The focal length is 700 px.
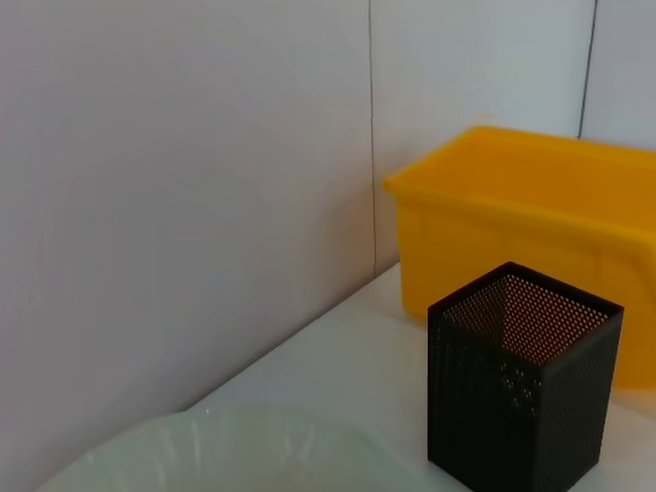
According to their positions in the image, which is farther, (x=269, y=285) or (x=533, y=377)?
(x=269, y=285)

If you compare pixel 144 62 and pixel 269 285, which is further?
pixel 269 285

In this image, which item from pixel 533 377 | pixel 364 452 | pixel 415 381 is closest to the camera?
pixel 533 377

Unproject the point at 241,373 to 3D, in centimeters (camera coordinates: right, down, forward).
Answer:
(-6.3, 9.3, 50.9)

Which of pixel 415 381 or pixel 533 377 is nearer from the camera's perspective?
pixel 533 377

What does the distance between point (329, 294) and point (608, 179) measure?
0.758ft

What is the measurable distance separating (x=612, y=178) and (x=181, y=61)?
1.067 feet

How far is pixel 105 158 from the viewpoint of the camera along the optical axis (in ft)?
1.27

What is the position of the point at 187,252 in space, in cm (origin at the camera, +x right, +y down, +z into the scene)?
(-9.1, 0.4, 45.1)

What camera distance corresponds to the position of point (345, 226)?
57.2cm

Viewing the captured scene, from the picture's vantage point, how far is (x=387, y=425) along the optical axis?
1.490ft

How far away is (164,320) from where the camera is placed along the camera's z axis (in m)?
0.45

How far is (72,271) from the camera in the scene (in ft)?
1.28

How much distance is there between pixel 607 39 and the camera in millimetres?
817

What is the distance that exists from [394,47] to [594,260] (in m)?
0.23

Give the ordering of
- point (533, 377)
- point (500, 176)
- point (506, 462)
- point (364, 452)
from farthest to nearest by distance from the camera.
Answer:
point (500, 176) > point (364, 452) > point (506, 462) > point (533, 377)

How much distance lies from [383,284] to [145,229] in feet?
0.82

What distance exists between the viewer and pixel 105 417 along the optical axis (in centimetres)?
43.7

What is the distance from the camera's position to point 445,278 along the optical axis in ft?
1.69

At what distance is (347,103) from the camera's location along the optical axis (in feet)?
1.75

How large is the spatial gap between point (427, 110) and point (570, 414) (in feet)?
1.07

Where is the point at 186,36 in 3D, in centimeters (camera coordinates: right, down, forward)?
(-8.2, -12.1, 40.4)

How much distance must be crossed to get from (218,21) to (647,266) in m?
0.29
